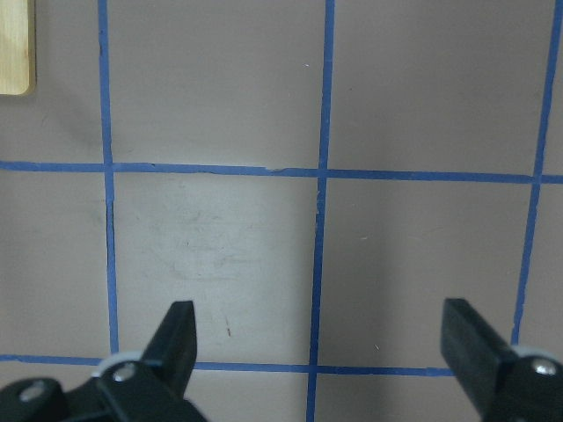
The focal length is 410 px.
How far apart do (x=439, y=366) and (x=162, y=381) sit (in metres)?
0.467

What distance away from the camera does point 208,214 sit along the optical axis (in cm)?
46.9

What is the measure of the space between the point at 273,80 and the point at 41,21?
25.4 centimetres

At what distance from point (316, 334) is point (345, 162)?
206 millimetres

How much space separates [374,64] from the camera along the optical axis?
442 mm

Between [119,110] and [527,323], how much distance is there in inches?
20.88

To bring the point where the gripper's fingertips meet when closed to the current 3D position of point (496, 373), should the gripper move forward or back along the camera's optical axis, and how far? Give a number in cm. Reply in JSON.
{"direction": "back", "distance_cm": 5.2}

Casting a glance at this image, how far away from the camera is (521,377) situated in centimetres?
9.6

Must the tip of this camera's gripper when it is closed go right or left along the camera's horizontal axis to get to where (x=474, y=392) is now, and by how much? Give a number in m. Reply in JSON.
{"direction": "right", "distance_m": 0.042}

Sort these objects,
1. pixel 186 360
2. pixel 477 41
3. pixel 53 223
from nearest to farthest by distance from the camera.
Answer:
1. pixel 186 360
2. pixel 477 41
3. pixel 53 223

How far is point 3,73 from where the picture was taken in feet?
1.434

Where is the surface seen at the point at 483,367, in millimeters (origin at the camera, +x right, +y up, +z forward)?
(54, -44, 113)

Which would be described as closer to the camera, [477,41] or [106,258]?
[477,41]

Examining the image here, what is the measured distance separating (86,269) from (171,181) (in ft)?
0.481

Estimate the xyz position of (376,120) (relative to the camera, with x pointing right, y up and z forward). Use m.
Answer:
(0.096, 0.097, 0.451)

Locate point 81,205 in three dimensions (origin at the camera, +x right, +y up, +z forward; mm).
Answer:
(-236, 5, 467)

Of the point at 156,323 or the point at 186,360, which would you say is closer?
the point at 186,360

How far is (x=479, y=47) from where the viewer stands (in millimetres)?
439

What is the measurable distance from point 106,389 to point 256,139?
381 millimetres

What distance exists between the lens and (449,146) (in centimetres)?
45.5

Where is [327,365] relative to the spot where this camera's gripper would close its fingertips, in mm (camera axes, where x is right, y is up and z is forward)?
(36, -149, 337)

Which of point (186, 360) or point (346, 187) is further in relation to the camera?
point (346, 187)

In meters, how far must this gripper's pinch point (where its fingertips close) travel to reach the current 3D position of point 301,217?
0.311

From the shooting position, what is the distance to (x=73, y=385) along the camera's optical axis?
1.647 ft

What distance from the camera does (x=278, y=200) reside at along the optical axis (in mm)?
465

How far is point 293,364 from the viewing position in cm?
49.6

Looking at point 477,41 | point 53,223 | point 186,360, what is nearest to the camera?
point 186,360
